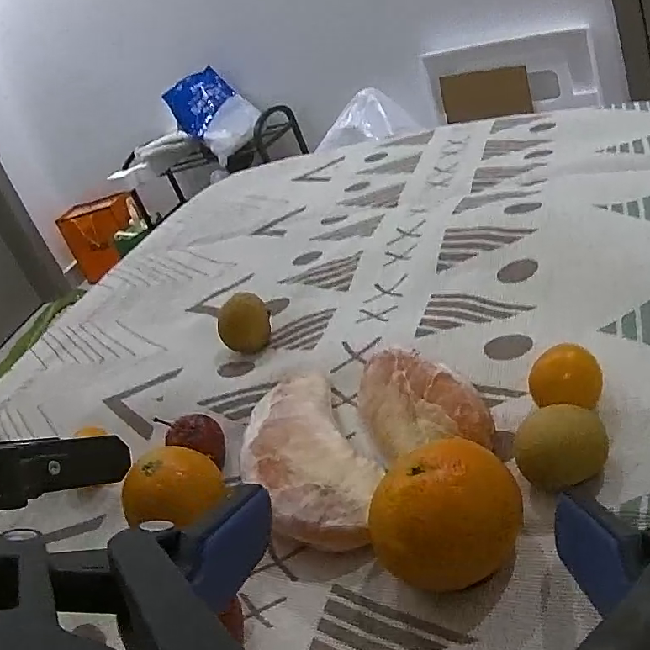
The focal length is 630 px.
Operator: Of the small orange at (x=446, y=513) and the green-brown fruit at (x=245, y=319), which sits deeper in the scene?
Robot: the green-brown fruit
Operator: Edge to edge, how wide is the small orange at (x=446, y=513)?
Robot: 4.2 centimeters
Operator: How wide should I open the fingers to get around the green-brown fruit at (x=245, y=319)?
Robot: 2.4 centimeters
